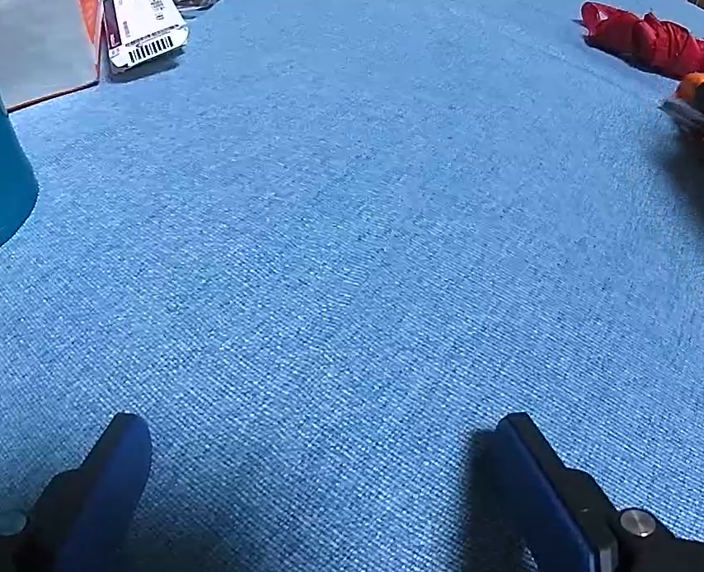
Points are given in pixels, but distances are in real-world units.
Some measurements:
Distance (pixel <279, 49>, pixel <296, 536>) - 24.3 centimeters
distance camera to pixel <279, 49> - 25.6 centimeters
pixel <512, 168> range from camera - 19.5 centimeters
